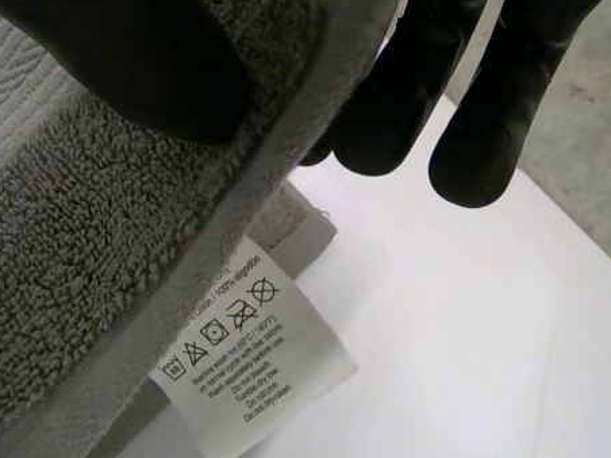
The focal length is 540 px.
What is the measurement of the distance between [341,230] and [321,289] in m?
0.058

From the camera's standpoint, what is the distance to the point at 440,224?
0.429 m

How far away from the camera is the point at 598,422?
0.390 metres

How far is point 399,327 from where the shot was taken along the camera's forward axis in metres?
0.317

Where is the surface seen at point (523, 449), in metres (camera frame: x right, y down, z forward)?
(0.128, 0.129, 0.317)

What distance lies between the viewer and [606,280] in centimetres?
58.6

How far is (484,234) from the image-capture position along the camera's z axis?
0.465 m

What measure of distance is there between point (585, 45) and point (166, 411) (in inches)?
22.99

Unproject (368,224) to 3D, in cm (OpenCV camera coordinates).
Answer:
(4.3, -0.3, 36.8)

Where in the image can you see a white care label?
(252,354)

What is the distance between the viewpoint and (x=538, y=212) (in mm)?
590

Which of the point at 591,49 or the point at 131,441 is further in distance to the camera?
the point at 591,49

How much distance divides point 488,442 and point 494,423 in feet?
0.053

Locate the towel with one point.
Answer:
[25,278]

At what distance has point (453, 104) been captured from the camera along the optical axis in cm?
66.4

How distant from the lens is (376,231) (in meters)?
0.368

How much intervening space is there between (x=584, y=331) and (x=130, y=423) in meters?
0.409

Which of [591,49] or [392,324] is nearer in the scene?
[392,324]

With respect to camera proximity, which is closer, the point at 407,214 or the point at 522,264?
the point at 407,214
